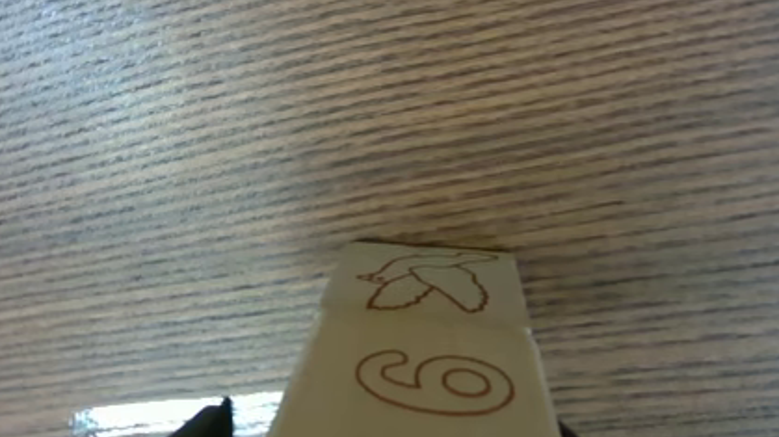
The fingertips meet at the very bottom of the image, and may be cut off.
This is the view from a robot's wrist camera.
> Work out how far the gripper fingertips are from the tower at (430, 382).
~2.2 cm
